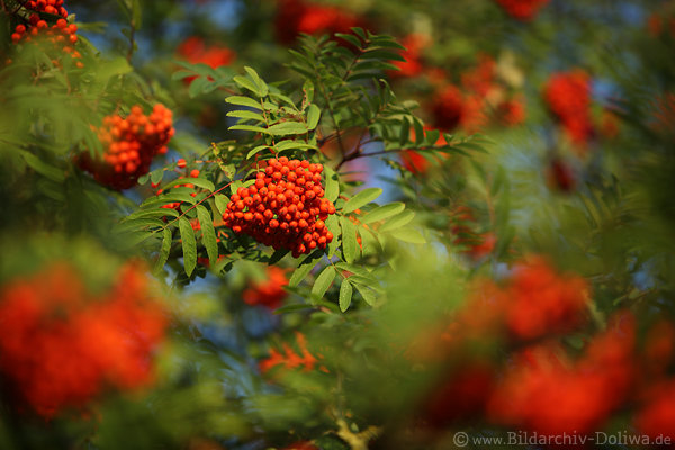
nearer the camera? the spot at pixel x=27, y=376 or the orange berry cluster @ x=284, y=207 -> The spot at pixel x=27, y=376
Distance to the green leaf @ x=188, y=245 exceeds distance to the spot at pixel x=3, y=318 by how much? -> Around 12.0 cm
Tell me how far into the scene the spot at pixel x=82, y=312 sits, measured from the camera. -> Around 38.9 cm
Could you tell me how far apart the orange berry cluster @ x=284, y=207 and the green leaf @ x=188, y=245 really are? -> Around 9.7 cm
